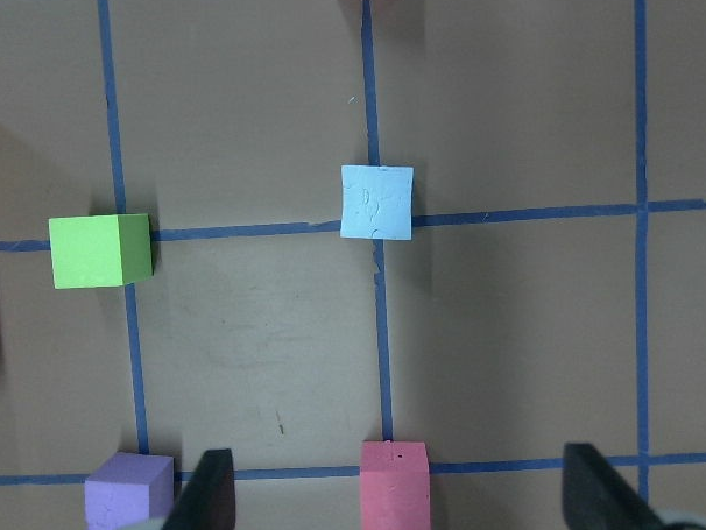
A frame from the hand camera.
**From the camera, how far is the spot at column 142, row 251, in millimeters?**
494 mm

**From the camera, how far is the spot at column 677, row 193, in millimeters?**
484 mm

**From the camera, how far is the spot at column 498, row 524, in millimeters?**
520 mm

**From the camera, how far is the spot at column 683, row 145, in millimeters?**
480 mm

